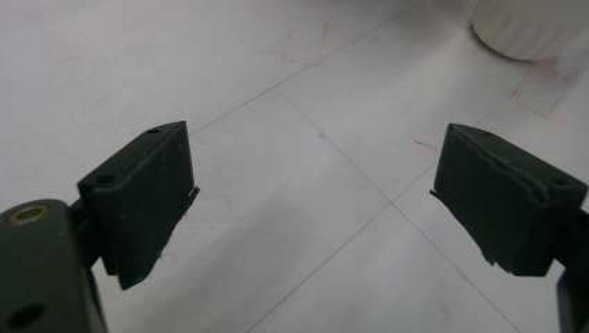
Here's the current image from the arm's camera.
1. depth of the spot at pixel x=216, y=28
I'd say 19.6 centimeters.
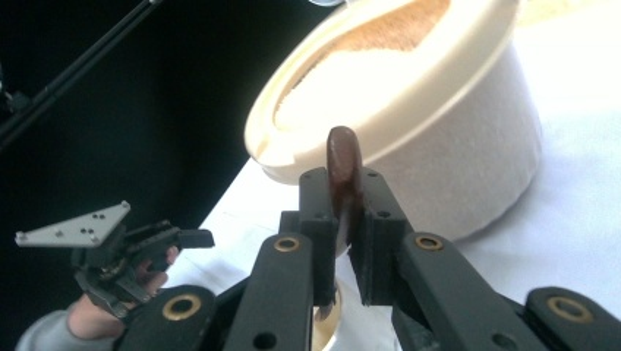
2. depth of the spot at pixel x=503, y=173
I'd say 19.2 centimeters.
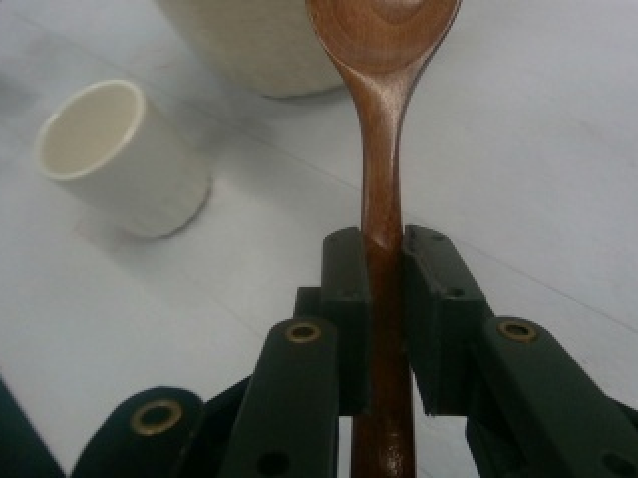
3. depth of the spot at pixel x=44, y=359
I'd say 25.3 centimeters.
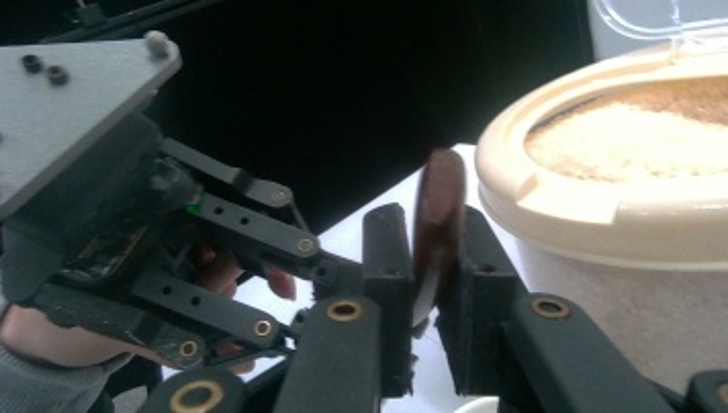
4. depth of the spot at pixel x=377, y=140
I'd say 132.6 centimeters.
